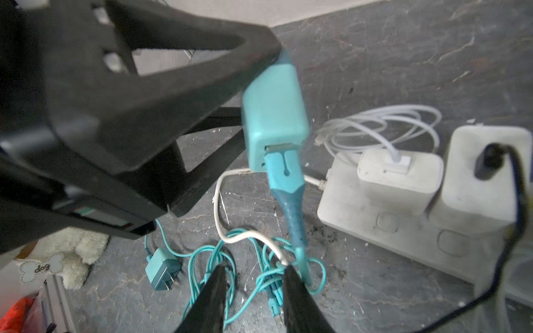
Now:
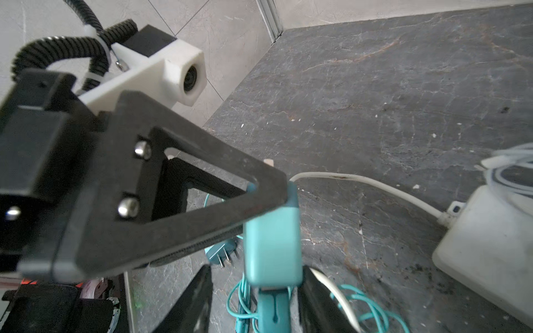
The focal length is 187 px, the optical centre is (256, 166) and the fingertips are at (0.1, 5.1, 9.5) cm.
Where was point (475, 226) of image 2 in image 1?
[336, 185]
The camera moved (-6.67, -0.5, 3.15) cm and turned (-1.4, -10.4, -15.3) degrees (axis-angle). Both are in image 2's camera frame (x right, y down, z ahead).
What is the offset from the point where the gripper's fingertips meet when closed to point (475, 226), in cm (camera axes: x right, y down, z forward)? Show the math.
In image 1: (336, 185)
Lens distortion: small
Without the rotation = (336, 185) rotated by (1.4, 10.4, 15.3) degrees = (371, 209)
Shift in x = 371 − 475 = -104 px
Pixels from centre = 371 − 256 = 115 px
Depth = (focal length × move right − pixels from centre × move ahead) ÷ shift = (187 × (-6.67) − 115 × 3.15) ÷ (-104) = (-1247.29 − 362.25) ÷ (-104) = -1609.54 ÷ (-104) = 15.5 cm
Right of the camera ≈ 18.3 cm
Down from the camera ≈ 4.6 cm
From the fingertips = (right, down, depth) − fingertips = (18.3, 4.6, 15.5) − (0.1, 5.1, 9.5) = (18.2, -0.5, 6.0) cm
Between the fingers? no
